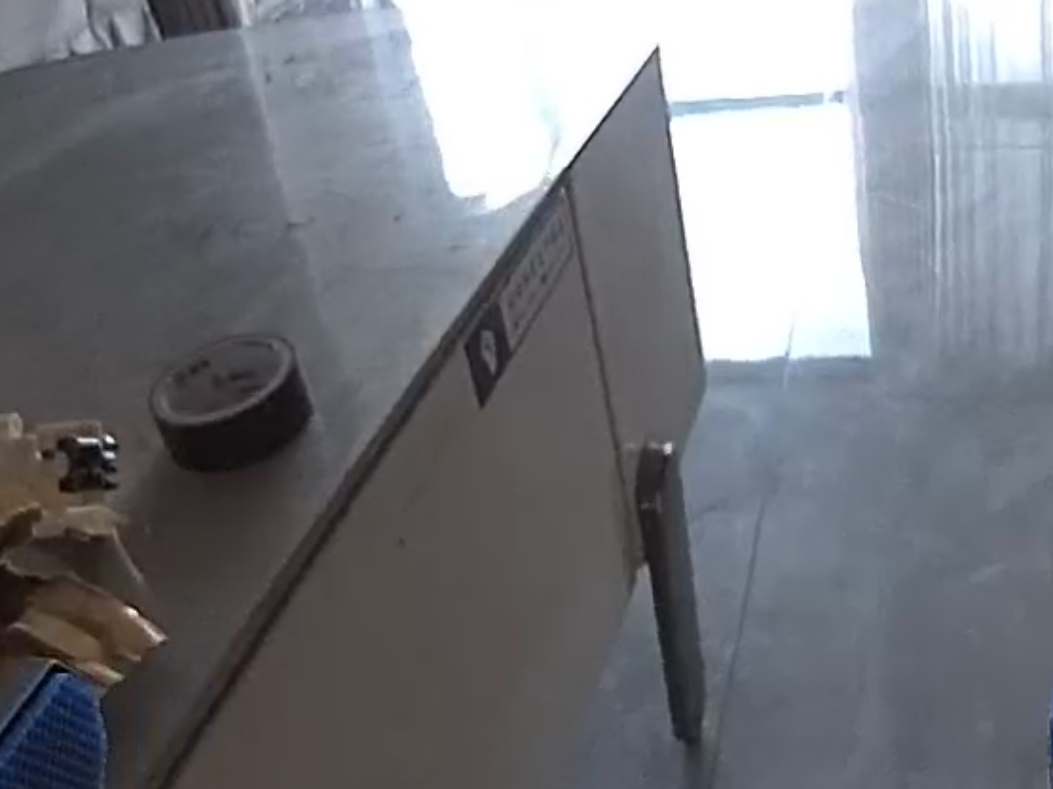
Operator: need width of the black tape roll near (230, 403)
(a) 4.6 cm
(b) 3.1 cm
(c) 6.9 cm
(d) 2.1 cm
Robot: a
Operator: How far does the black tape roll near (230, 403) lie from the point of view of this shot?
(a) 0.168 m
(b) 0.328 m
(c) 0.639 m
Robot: b
